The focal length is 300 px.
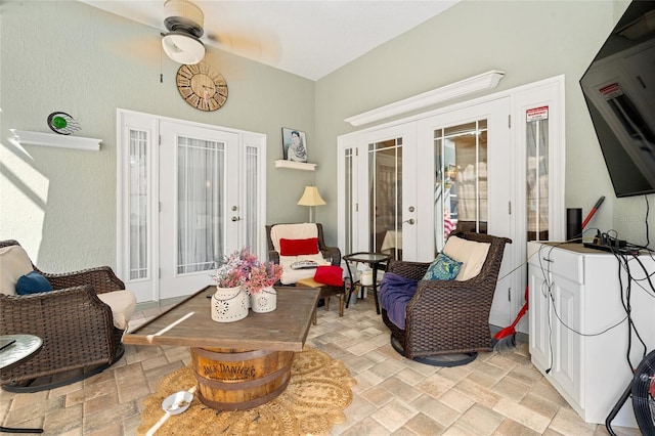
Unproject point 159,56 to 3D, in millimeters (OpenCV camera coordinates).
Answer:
(-1958, -1875, 3455)

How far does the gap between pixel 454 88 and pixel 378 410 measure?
286 cm

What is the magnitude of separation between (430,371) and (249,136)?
3574mm

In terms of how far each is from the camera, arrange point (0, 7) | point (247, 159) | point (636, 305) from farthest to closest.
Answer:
point (247, 159) > point (0, 7) > point (636, 305)

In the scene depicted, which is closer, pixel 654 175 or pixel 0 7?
pixel 654 175

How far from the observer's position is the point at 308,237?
4121 mm

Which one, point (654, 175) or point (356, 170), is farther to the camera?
point (356, 170)

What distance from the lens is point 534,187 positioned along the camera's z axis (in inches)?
101

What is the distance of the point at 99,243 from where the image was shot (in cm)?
314

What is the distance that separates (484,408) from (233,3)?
3949mm

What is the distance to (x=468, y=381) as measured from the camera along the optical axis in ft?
6.46

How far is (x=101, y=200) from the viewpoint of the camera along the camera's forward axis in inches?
124

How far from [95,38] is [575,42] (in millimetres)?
4429

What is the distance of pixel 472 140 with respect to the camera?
2988 mm

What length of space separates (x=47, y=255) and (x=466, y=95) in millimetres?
4388

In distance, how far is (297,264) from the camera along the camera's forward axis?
3408 mm

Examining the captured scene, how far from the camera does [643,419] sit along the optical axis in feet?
4.42

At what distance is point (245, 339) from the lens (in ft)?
4.98

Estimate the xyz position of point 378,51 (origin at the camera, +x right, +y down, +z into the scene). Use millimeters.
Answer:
(653, -2145, 3832)

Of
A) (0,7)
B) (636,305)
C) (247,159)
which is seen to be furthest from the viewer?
(247,159)

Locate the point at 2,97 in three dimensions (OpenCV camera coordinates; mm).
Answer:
(-2912, -1078, 2662)

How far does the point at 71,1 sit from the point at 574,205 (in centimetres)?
500

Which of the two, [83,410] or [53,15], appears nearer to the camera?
[83,410]
